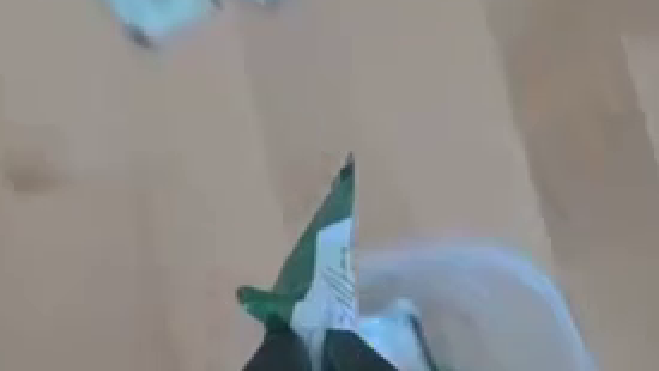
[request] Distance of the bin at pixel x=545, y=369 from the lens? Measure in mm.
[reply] The camera is 283 mm from the bin at pixel x=545, y=369.
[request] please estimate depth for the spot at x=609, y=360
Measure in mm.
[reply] Approximately 287 mm.
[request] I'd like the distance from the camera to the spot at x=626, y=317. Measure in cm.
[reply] It's roughly 29.0 cm from the lens.
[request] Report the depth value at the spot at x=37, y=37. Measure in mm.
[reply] It's about 284 mm away.
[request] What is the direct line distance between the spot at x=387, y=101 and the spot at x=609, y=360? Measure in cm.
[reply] It comes to 12.3 cm.
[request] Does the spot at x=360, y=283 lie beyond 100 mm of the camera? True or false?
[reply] True
